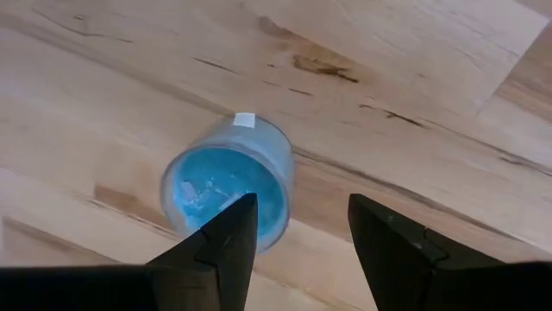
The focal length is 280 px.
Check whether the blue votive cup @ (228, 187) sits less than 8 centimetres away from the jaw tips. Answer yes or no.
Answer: yes
